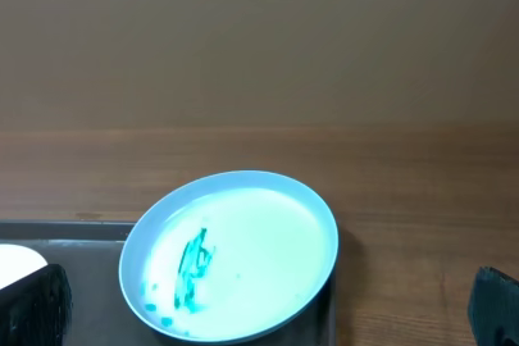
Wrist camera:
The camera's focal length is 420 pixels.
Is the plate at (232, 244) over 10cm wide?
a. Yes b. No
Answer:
a.
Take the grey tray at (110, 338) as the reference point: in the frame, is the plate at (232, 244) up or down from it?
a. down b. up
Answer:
b.
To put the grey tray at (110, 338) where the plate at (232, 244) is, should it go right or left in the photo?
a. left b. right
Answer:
b.
